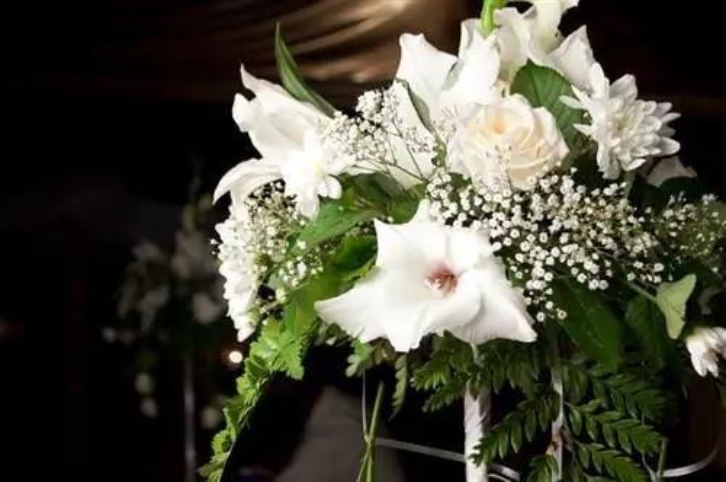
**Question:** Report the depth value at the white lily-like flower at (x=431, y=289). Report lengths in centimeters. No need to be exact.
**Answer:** The distance between the lens and the white lily-like flower at (x=431, y=289) is 95 cm.

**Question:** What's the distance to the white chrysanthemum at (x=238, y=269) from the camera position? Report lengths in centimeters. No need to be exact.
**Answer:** From where the picture was taken, the white chrysanthemum at (x=238, y=269) is about 105 cm away.

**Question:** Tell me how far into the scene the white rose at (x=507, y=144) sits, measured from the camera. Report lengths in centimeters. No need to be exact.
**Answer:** The picture puts the white rose at (x=507, y=144) at a depth of 96 cm.

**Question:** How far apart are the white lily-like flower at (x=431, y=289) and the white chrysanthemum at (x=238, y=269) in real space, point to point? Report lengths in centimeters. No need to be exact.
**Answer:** Between the white lily-like flower at (x=431, y=289) and the white chrysanthemum at (x=238, y=269), the distance is 15 cm.

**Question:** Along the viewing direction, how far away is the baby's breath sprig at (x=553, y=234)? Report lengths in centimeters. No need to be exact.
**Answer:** From the viewpoint of this photo, the baby's breath sprig at (x=553, y=234) is 98 cm away.

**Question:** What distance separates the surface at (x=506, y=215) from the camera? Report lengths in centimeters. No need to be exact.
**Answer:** The distance from the camera to the surface at (x=506, y=215) is 96 cm.

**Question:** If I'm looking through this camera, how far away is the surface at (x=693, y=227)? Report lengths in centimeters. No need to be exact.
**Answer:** The estimated depth of the surface at (x=693, y=227) from the camera is 102 cm.

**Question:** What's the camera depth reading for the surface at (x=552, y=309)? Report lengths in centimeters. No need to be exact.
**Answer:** From the lens, the surface at (x=552, y=309) is about 97 cm away.

